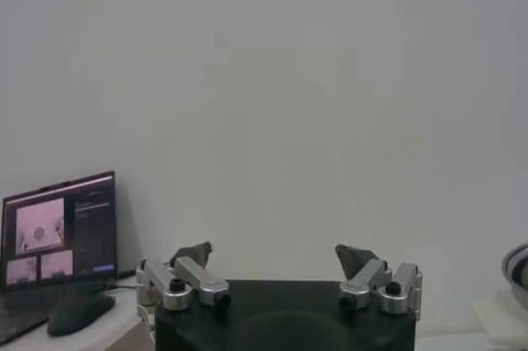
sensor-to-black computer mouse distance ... 0.48 metres
